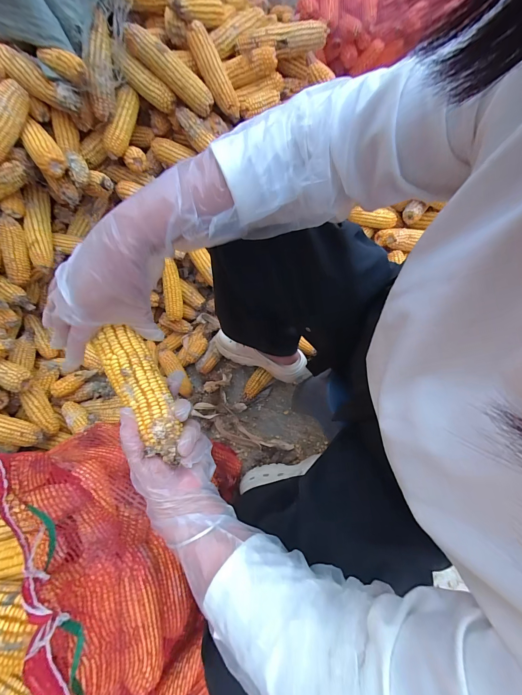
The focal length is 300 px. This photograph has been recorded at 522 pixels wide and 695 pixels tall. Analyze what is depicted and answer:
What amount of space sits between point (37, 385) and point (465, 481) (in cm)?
86.2

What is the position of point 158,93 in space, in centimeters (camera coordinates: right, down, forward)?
(-22.7, -56.5, 66.4)

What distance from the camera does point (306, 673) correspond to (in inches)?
8.23

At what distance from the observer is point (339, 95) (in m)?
0.262

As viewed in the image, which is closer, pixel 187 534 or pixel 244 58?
pixel 187 534

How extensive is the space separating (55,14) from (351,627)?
1.023 m

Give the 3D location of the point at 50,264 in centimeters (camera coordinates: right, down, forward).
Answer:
(-49.1, -19.4, 69.7)

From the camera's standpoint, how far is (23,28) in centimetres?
59.4

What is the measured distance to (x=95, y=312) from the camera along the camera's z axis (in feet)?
1.058

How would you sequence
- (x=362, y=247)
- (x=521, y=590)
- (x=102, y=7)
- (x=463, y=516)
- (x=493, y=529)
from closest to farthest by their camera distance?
(x=521, y=590) → (x=493, y=529) → (x=463, y=516) → (x=362, y=247) → (x=102, y=7)

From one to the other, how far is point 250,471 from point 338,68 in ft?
4.322

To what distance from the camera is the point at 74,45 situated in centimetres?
59.7

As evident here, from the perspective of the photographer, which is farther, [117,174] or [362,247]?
[117,174]

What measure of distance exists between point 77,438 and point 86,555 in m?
0.218

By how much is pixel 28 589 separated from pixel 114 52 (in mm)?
912

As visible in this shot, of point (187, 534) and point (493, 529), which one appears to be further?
point (187, 534)

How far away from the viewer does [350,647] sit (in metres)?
0.210

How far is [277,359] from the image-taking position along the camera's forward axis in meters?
0.762

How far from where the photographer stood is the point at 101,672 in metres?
0.319

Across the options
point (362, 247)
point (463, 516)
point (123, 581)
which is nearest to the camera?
point (463, 516)

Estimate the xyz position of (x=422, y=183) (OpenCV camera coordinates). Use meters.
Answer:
(0.138, -0.140, 0.255)

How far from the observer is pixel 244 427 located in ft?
2.806

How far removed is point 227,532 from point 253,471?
53.1 cm
